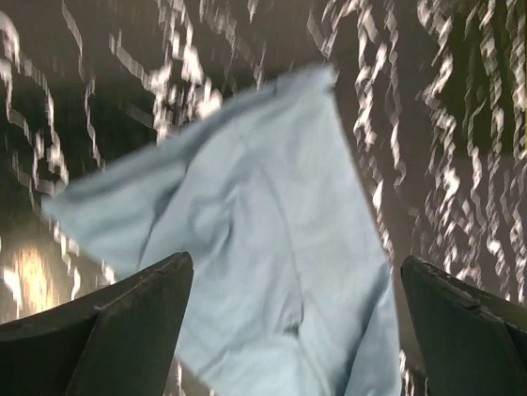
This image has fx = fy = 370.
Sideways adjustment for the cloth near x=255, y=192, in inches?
left 1.8
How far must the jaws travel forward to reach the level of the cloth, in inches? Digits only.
7.0
